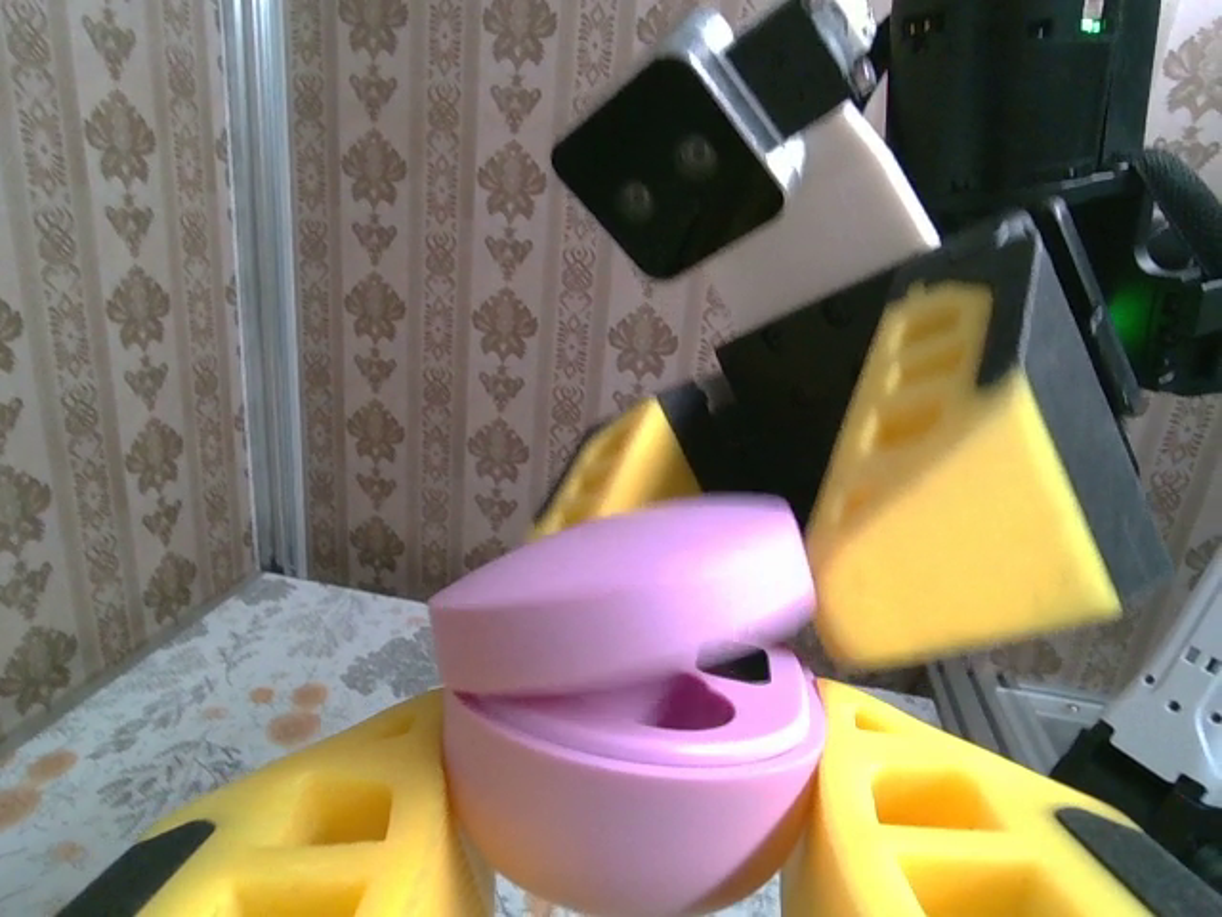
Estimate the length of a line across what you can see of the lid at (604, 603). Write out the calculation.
Physical size: about 3.7 cm
Endpoints: (437, 644), (804, 555)
Size in pixels = sqrt((804 - 437)^2 + (644 - 555)^2) = 378 px
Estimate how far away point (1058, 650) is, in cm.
72.8
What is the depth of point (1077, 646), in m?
0.72
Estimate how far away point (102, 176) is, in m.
0.58
